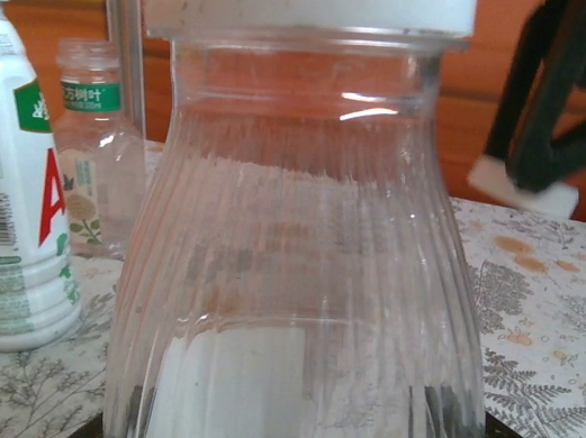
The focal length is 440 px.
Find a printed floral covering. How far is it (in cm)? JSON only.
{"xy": [558, 282], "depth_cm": 39.8}
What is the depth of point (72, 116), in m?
0.314
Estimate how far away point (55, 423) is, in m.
0.216
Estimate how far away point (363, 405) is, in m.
0.064
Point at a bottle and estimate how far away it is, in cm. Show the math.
Location: (100, 147)
Edge pixels: (83, 39), (118, 258)
Size in the image = √((118 − 83)² + (258 − 39)²) = 222 px
Actual size ≈ 16.5 cm
Depth = focal length × actual size / size in the image = 440 × 16.5 / 222 = 32.7 cm
